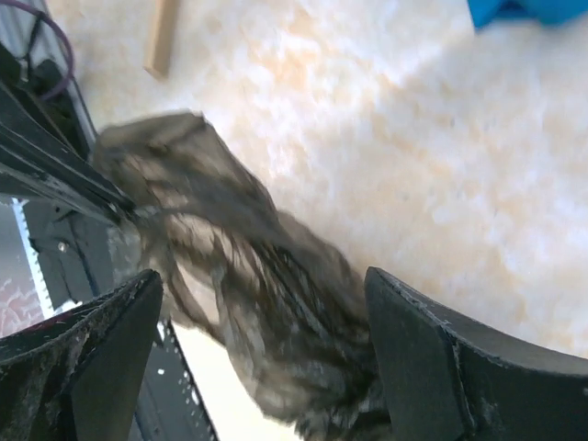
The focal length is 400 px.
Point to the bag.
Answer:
[251,266]

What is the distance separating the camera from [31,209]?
1.382 ft

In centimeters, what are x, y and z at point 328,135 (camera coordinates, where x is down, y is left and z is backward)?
(-7.3, -2.9, -34.3)

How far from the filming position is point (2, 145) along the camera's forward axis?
0.117 metres

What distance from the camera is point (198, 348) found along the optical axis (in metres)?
0.340

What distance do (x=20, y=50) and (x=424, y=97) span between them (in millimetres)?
483

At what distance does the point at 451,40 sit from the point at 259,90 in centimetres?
16.7

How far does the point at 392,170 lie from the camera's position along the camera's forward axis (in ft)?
1.055

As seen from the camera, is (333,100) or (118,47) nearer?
(333,100)

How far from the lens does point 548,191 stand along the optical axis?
0.942ft

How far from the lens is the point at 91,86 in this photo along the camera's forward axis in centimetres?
43.7

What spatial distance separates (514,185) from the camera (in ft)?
0.965

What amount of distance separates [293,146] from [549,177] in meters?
0.195

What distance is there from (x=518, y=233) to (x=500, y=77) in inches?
4.77

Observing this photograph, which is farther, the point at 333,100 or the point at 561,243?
the point at 333,100

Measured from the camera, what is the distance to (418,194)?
31.2 cm

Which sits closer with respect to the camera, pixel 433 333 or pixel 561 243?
pixel 433 333

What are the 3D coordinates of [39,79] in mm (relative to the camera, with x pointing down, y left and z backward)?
(-165, 298, -447)
